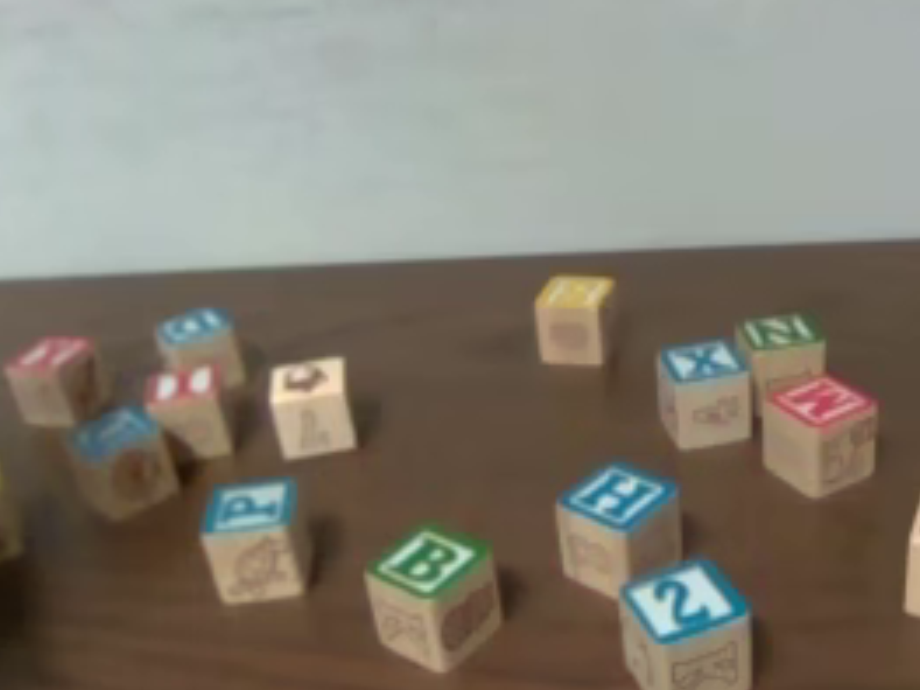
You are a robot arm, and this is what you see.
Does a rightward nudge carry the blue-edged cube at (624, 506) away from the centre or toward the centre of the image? away from the centre
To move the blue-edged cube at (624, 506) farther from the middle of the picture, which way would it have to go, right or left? right
